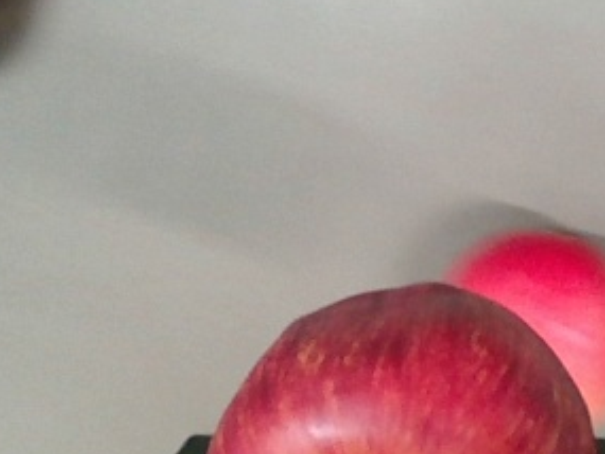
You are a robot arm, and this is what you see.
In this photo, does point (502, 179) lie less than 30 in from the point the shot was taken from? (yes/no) yes
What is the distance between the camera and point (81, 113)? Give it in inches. about 16.2 in
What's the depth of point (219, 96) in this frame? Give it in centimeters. about 38.4 cm
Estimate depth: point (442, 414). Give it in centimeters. about 12.3 cm
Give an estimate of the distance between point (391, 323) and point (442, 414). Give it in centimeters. about 1.9 cm
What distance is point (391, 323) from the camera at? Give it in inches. about 5.3 in
